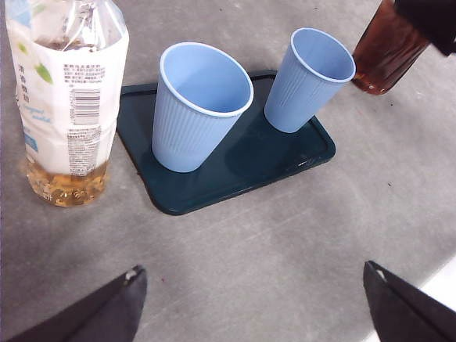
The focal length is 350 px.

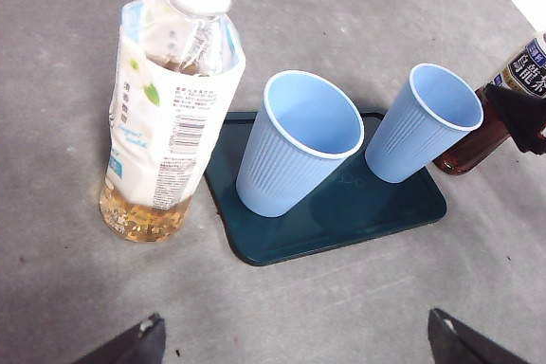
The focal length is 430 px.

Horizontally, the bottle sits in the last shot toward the left.
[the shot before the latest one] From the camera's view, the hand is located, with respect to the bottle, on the right.
